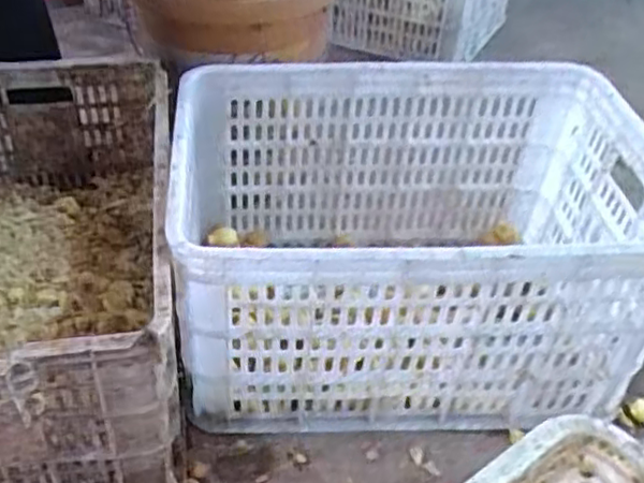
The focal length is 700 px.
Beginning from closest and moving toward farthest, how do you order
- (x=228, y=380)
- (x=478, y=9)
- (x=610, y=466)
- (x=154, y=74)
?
1. (x=610, y=466)
2. (x=228, y=380)
3. (x=154, y=74)
4. (x=478, y=9)

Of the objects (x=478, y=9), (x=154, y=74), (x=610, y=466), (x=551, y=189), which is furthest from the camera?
(x=478, y=9)

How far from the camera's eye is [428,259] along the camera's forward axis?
64.6 cm

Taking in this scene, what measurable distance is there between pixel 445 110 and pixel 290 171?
225mm

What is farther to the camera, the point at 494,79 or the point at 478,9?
the point at 478,9

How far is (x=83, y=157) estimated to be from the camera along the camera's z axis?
993 millimetres

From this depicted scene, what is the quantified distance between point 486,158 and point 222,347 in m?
0.50

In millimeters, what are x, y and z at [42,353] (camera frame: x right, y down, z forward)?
(-222, 90, 538)

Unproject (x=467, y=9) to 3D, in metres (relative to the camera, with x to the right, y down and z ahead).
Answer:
(0.291, -0.471, 1.470)

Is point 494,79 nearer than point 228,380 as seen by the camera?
No

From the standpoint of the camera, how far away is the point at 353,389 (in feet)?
2.57

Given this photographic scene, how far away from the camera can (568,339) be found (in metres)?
0.76

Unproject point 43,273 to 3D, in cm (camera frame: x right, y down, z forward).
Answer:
(-35.1, 4.0, 85.3)

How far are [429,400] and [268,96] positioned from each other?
429mm

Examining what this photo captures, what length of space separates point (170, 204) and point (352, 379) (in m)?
0.28

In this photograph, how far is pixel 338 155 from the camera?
995 millimetres

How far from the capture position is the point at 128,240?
37.26 inches

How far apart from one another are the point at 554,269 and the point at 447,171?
37.1 cm

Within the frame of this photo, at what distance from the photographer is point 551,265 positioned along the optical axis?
0.67 m

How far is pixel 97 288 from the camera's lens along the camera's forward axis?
0.86 metres

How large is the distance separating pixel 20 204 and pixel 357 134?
0.48 m

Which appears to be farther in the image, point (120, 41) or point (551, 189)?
point (120, 41)

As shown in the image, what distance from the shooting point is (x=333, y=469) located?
0.78 meters
